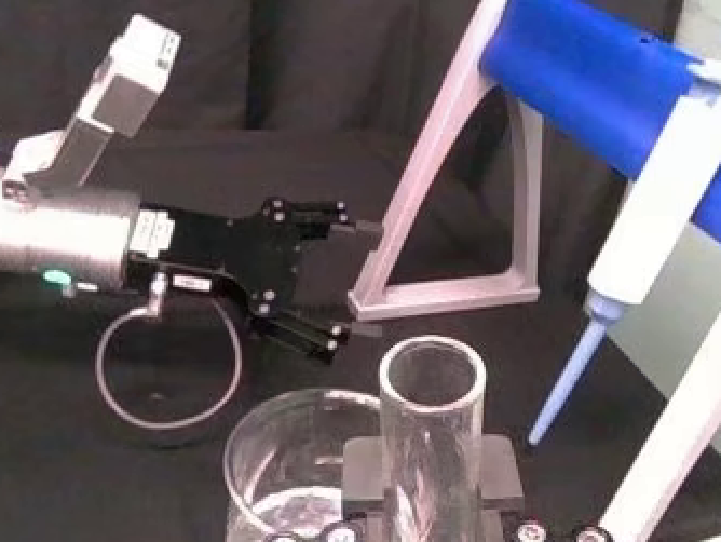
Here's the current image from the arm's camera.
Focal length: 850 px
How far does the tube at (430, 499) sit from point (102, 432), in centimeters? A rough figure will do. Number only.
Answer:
43
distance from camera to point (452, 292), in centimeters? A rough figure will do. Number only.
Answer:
71
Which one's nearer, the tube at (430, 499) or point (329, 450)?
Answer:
tube at (430, 499)
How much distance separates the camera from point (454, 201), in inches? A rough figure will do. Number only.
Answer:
34
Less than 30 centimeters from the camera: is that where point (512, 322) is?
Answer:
Nope
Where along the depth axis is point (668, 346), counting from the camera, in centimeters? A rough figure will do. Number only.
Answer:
107
